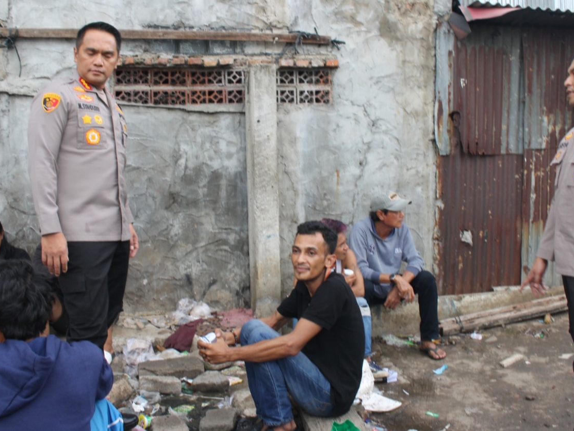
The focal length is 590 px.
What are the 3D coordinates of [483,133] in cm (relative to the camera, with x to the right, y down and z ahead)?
(185, -77, 544)

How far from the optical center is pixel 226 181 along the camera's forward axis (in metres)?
5.15

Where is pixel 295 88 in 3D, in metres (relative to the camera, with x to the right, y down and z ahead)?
(0.07, -1.12, 5.16)

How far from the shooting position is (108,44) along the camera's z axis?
3252mm

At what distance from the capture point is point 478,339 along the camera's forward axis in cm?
503

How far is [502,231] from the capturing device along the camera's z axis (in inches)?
220

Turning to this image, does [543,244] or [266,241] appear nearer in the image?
[543,244]

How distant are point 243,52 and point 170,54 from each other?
0.60 metres

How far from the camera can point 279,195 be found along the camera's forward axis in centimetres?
518

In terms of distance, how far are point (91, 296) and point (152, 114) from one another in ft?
7.41

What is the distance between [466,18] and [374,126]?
4.08 feet

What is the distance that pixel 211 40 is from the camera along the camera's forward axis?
16.3 feet

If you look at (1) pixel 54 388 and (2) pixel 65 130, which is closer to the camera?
(1) pixel 54 388

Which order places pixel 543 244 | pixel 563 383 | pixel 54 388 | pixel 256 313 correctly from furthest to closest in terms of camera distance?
pixel 256 313, pixel 563 383, pixel 543 244, pixel 54 388

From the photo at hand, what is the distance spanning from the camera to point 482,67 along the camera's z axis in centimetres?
540

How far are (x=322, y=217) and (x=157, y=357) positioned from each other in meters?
1.87

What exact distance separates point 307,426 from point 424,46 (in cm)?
366

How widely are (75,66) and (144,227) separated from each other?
56.3 inches

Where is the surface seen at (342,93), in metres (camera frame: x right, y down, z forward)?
(0.49, -1.08, 5.20)

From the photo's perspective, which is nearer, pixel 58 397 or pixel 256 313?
pixel 58 397

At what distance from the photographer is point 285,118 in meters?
5.14

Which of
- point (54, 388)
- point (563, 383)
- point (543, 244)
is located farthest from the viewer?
point (563, 383)

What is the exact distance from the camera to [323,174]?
5.22 meters
